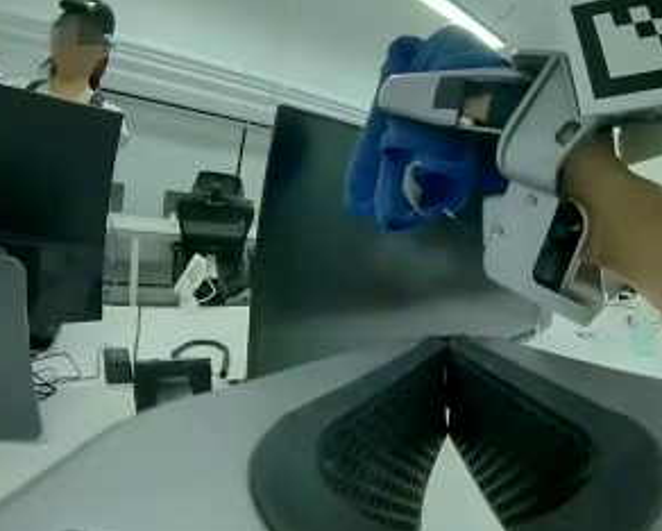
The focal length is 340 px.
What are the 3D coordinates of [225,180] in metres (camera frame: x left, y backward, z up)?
(0.720, -2.329, 0.538)

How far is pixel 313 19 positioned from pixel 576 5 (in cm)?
382.4

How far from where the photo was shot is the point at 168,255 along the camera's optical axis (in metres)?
3.280

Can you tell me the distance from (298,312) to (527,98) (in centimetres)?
35.3

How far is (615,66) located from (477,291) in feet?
1.715

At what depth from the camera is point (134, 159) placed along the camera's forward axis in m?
3.071

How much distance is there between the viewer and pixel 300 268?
0.415m

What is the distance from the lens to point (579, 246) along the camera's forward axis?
0.451ft

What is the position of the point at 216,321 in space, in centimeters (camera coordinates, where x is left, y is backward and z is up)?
(32.1, -102.7, -16.0)

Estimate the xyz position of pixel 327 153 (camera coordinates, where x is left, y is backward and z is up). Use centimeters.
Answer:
(0.8, -39.4, 12.9)

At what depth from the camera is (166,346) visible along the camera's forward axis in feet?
2.693

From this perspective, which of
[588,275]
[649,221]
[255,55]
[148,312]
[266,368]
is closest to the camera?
[649,221]

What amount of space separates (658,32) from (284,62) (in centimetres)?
362.0

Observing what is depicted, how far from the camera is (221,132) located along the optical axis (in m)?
3.356

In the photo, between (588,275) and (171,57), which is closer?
(588,275)

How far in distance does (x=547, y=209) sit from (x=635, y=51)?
84 mm

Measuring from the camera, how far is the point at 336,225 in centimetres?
42.3

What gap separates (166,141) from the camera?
3.153 m

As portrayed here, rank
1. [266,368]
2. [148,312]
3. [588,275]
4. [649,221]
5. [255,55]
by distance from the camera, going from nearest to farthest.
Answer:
[649,221] < [588,275] < [266,368] < [148,312] < [255,55]

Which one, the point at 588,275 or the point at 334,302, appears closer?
the point at 588,275

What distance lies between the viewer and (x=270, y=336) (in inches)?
16.51

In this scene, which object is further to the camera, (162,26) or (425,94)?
(162,26)

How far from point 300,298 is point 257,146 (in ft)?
11.548
